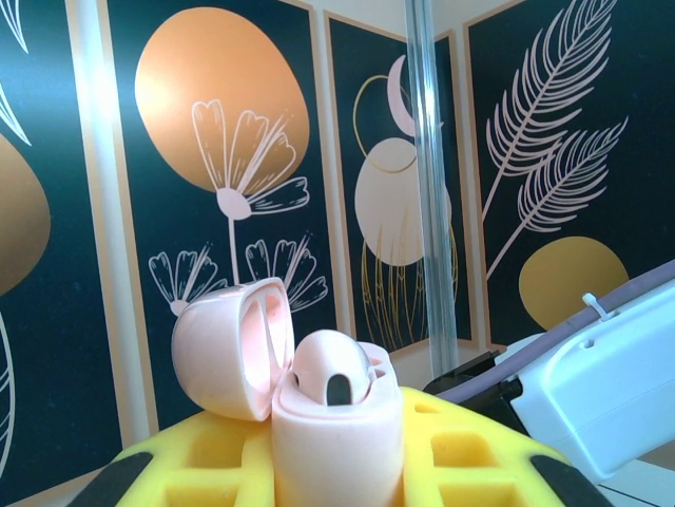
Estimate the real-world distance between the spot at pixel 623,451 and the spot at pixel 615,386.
approx. 2.7 centimeters
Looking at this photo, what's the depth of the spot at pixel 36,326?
approx. 43.9 centimeters
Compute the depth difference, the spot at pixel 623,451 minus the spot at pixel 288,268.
approx. -47.9 centimeters
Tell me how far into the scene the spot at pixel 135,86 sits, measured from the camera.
approx. 50.7 centimeters
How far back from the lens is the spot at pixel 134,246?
approx. 50.4 centimeters
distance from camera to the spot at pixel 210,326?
approx. 6.7 centimeters
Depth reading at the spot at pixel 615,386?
approx. 17.4 centimeters
